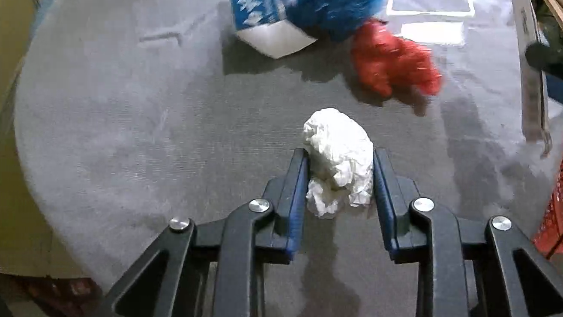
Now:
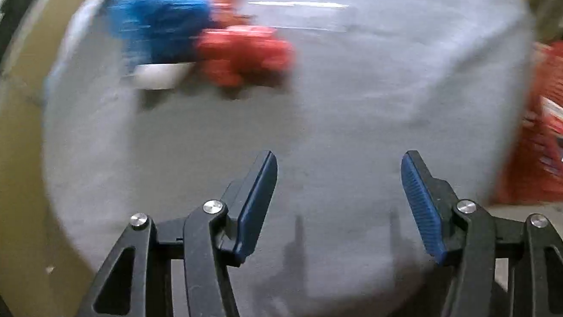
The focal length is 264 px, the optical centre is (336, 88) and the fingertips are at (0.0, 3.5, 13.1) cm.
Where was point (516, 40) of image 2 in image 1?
[561, 127]
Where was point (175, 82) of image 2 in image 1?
[284, 53]
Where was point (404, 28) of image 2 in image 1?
[501, 90]
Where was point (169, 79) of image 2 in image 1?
[281, 48]
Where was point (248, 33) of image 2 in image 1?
[415, 48]
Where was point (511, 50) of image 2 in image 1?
[558, 133]
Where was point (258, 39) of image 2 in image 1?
[422, 58]
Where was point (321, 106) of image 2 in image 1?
[450, 138]
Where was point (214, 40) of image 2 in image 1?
[381, 38]
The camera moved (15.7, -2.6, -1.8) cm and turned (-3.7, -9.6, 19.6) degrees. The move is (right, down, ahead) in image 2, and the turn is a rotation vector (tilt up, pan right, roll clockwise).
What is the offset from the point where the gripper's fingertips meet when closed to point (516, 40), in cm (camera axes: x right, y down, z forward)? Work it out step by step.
In image 1: (561, 127)
Lens distortion: too large to triangulate
Depth by eye ≈ 22.1 cm
Right of the camera ≈ 18.5 cm
Down from the camera ≈ -4.8 cm
From the fingertips = (right, down, depth) - fingertips = (18.5, -4.8, 22.1) - (0.0, 3.5, 13.1) = (18.5, -8.3, 9.0) cm
Between the fingers? no
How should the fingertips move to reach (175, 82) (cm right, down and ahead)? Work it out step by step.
In image 1: (284, 53)
Lens distortion: too large to triangulate
Depth by eye ≈ 24.8 cm
Right of the camera ≈ -17.6 cm
Down from the camera ≈ -0.6 cm
From the fingertips = (right, down, depth) - fingertips = (-17.6, -0.6, 24.8) - (0.0, 3.5, 13.1) = (-17.6, -4.1, 11.7) cm
Between the fingers? no
